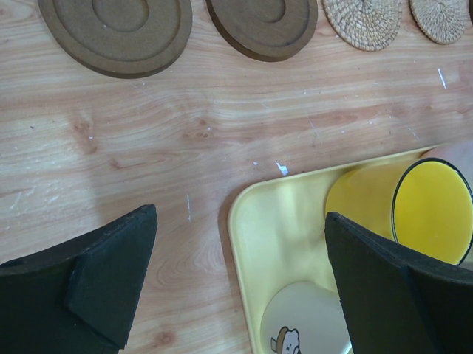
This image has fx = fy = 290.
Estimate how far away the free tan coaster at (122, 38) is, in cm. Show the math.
Actual size ~ 9.5 cm
Edge pixels: (55, 39), (187, 39)
Apparent size = 187 - 55 = 132 px
Depth = focal length * actual size / apparent size = 290 * 9.5 / 132 = 20.9 cm
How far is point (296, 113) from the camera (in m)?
0.278
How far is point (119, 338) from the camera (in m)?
0.107
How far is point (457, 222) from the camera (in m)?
0.232
